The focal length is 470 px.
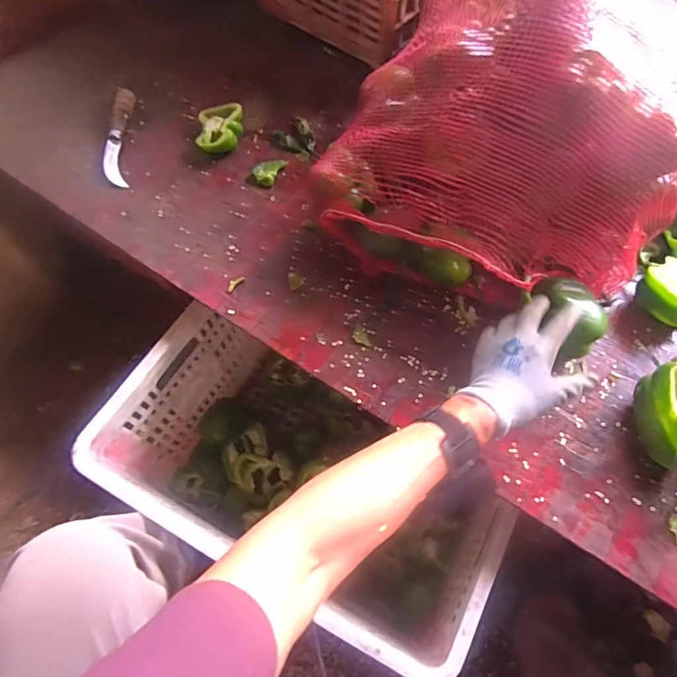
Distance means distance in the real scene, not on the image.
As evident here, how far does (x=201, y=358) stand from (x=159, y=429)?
0.13 meters

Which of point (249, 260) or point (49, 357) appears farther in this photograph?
point (49, 357)

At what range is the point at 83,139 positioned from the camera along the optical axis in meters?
0.81

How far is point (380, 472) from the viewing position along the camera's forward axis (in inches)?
14.37

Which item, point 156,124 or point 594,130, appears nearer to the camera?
point 594,130

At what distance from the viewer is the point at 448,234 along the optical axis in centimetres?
51.6

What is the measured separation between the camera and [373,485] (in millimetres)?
357

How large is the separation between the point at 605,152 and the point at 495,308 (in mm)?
215

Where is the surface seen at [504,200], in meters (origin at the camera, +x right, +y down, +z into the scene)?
(0.183, -0.151, 0.492)

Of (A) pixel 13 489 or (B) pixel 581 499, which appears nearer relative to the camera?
(B) pixel 581 499

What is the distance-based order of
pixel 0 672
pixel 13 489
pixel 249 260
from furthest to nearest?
pixel 13 489, pixel 249 260, pixel 0 672

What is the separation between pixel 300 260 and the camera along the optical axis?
637mm

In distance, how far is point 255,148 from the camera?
2.488ft

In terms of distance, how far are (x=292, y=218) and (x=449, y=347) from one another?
0.30m

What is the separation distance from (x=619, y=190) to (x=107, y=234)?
63.7 cm

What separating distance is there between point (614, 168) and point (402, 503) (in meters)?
0.39

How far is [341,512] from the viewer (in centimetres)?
33.7

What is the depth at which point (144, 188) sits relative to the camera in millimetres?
722

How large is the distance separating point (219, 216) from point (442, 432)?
0.47 meters

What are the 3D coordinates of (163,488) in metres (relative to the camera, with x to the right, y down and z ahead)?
(-0.297, 0.259, 0.838)

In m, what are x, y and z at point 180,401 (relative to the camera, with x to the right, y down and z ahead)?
(-0.251, 0.101, 0.783)

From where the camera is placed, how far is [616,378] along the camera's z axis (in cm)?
55.0

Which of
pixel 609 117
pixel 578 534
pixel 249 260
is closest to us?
pixel 609 117
